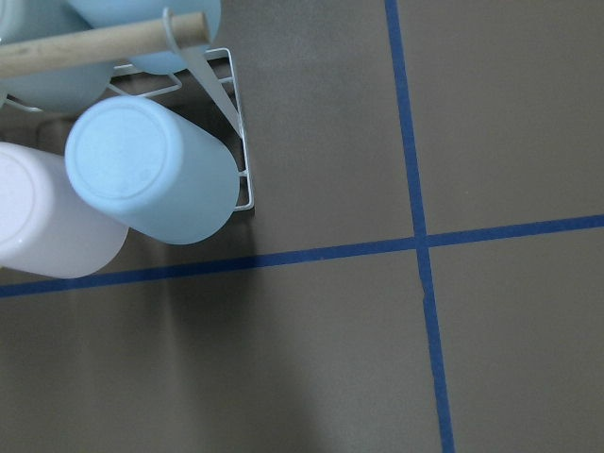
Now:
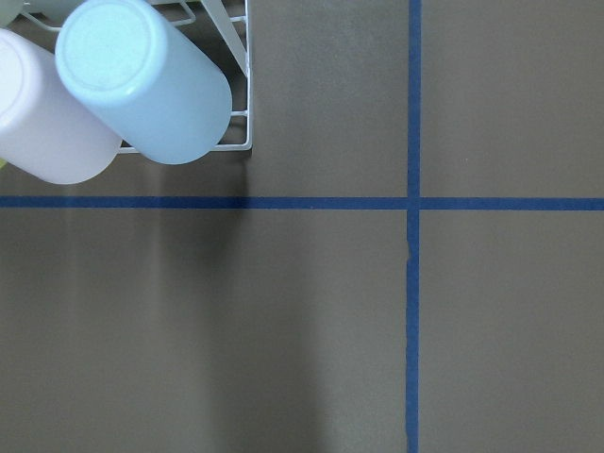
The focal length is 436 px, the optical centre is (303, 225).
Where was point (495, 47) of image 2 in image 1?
[479, 81]
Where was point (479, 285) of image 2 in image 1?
[496, 314]
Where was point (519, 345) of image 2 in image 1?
[542, 368]
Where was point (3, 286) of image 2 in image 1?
[11, 380]
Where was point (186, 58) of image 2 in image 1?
[199, 150]
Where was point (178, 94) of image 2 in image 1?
[196, 187]
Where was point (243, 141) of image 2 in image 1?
[246, 201]
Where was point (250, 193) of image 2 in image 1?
[258, 252]
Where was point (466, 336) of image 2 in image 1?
[490, 366]
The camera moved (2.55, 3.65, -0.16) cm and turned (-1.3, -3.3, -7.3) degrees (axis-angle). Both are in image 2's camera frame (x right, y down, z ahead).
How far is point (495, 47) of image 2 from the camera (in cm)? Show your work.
In image 1: (479, 81)
Lens distortion: small
Corrected for the turn = (479, 81) rotated by (1.3, 3.3, 7.3) degrees = (529, 92)
Disparity in y = 92 − 47 = 45 px
Pixels from centre = 92 − 225 = -133 px
Depth = (focal length × move down − pixels from centre × move ahead) / disparity = (436 × 3.65 − (-133) × (-0.16)) / 45 = (1591.4 − 21.28) / 45 = 1570.12 / 45 = 34.9 cm
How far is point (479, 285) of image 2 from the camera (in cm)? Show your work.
In image 1: (496, 314)
Lens distortion: small
Corrected for the turn = (496, 314) rotated by (1.3, 3.3, 7.3) degrees = (513, 332)
Disparity in y = 332 − 285 = 47 px
Pixels from centre = 332 − 225 = 107 px
Depth = (focal length × move down − pixels from centre × move ahead) / disparity = (436 × 3.65 − 107 × (-0.16)) / 47 = (1591.4 − (-17.12)) / 47 = 1608.52 / 47 = 34.2 cm
